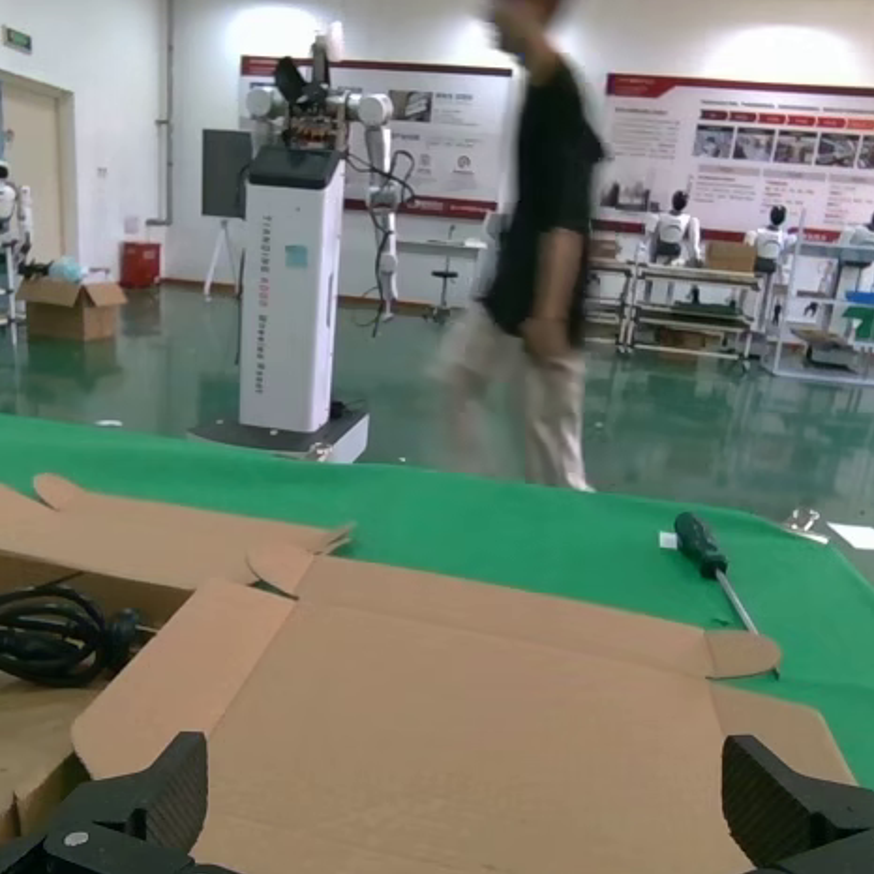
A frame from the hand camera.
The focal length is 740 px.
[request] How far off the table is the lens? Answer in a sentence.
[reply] The lens's height over the table is 27.3 centimeters.
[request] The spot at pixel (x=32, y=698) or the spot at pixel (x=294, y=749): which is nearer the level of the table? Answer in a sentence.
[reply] Of the spot at pixel (x=32, y=698) and the spot at pixel (x=294, y=749), the spot at pixel (x=32, y=698) is lower.
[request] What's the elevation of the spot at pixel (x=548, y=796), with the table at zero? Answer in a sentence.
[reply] The spot at pixel (x=548, y=796) is 4.9 centimeters above the table.
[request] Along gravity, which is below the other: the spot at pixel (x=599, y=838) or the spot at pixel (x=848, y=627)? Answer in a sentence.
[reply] Of the spot at pixel (x=599, y=838) and the spot at pixel (x=848, y=627), the spot at pixel (x=848, y=627) is lower.
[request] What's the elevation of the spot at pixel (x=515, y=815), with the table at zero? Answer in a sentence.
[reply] Measured up from the table, the spot at pixel (x=515, y=815) is at 4.8 centimeters.
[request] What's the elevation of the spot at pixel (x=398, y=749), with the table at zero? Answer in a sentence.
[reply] The spot at pixel (x=398, y=749) is 5.0 centimeters above the table.
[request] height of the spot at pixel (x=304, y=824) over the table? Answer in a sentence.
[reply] Relative to the table, the height of the spot at pixel (x=304, y=824) is 4.8 centimeters.
